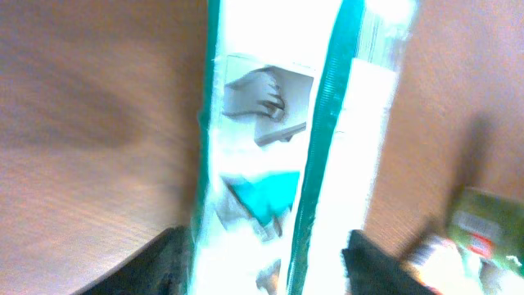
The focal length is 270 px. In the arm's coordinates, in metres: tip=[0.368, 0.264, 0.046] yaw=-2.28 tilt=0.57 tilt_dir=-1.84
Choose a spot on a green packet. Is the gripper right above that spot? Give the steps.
Green packet: at (304, 57)
Where the gripper would land: (218, 204)
Error right in the image ≈ 0.044 m
Error up in the image ≈ 0.071 m
Image right, in the arm's axes = (cos(yaw), sin(yaw)) = (cos(-2.28), sin(-2.28)) = (-0.651, -0.759)
Image up, in the arm's axes = (-sin(yaw), cos(yaw)) = (0.759, -0.651)
Move = error right × image right + error up × image up = 0.044 × (-0.651, -0.759) + 0.071 × (0.759, -0.651) = (0.025, -0.080) m
Goal = tip + move = (0.368, 0.264) + (0.025, -0.080) = (0.393, 0.184) m
Length of the move = √(0.025² + (-0.080)²) = 0.084 m
Lined up (within 0.02 m)? 0.084 ≥ 0.02, so no
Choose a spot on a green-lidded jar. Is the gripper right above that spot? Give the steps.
Green-lidded jar: at (486, 216)
Where the gripper would land: (218, 204)
Error right in the image ≈ 0.267 m
Error up in the image ≈ -0.062 m
Image right, in the arm's axes = (cos(yaw), sin(yaw)) = (cos(-2.28), sin(-2.28)) = (-0.651, -0.759)
Image up, in the arm's axes = (-sin(yaw), cos(yaw)) = (0.759, -0.651)
Move = error right × image right + error up × image up = 0.267 × (-0.651, -0.759) + (-0.062) × (0.759, -0.651) = (-0.221, -0.162) m
Goal = tip + move = (0.368, 0.264) + (-0.221, -0.162) = (0.147, 0.102) m
Length of the move = √((-0.221)² + (-0.162)²) = 0.274 m
Lined up (within 0.02 m)? 0.274 ≥ 0.02, so no
